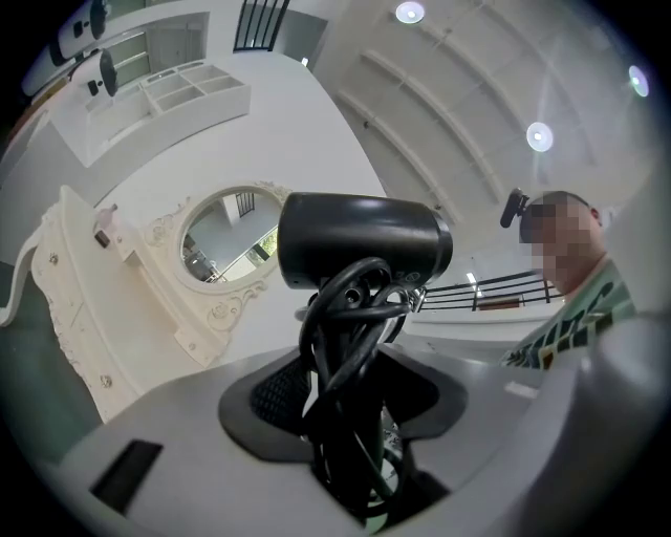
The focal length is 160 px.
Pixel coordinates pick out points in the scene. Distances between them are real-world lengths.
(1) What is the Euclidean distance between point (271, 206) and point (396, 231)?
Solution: roughly 90.6 centimetres
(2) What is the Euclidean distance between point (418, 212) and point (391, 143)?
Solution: roughly 501.9 centimetres
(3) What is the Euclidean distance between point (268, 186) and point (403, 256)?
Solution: roughly 92.1 centimetres
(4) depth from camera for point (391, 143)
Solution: I'd estimate 354.1 centimetres.
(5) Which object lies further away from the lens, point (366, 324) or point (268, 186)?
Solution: Farther: point (268, 186)
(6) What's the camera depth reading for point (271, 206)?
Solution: 83.2 centimetres, roughly.
